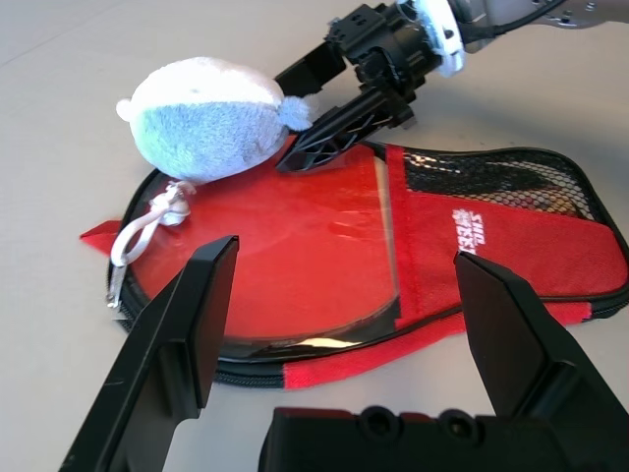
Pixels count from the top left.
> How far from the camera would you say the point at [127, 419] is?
Somewhere near 0.062 m.
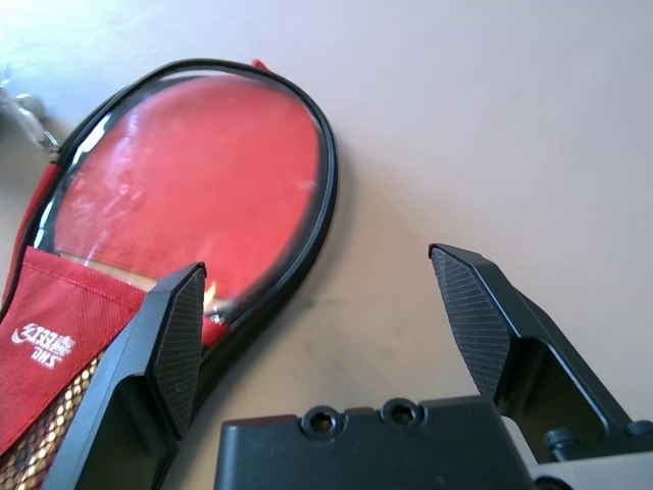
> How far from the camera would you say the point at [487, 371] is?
Somewhere near 0.095 m.
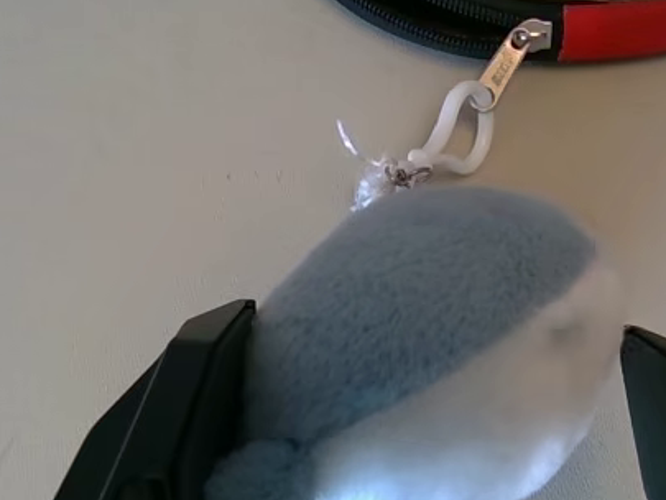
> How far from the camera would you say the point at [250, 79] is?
Somewhere near 0.199 m.
